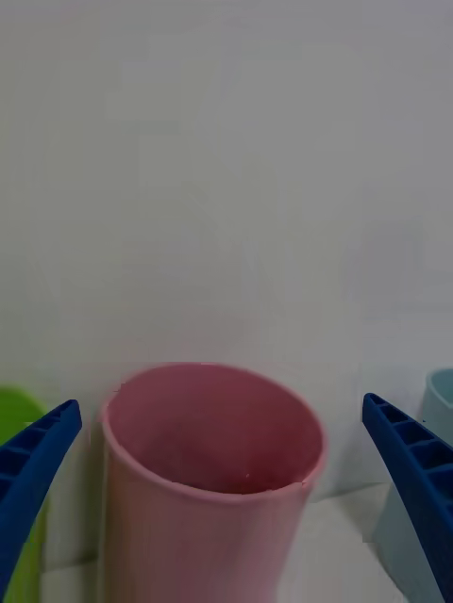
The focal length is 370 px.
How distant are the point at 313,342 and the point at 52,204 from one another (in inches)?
11.39

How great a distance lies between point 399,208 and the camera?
0.39m

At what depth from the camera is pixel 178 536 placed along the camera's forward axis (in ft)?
0.72

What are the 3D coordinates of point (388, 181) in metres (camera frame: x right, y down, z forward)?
(0.166, -0.125, 0.376)

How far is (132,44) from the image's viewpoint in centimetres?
25.3

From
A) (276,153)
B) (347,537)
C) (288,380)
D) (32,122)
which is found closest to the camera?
(32,122)

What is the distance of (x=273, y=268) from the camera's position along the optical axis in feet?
1.18

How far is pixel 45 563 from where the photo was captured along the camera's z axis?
36.8cm

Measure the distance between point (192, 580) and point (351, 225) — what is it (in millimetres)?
330

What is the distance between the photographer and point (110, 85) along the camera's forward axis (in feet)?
0.84

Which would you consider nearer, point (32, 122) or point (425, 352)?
point (32, 122)

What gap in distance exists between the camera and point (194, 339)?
1.152ft

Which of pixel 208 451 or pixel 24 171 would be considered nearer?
pixel 24 171

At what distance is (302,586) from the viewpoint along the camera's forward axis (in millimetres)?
393

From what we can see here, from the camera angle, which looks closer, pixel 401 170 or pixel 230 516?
pixel 230 516

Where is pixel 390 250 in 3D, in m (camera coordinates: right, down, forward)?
(0.183, -0.059, 0.409)

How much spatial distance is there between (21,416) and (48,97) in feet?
0.73

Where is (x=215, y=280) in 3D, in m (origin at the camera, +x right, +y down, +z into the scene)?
(-0.009, -0.021, 0.339)

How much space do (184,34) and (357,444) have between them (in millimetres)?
502

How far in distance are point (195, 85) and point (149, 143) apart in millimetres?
57

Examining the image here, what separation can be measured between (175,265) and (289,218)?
0.383 ft

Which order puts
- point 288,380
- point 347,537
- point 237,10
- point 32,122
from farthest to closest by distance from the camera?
point 347,537 > point 288,380 > point 237,10 > point 32,122

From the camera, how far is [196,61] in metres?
0.27
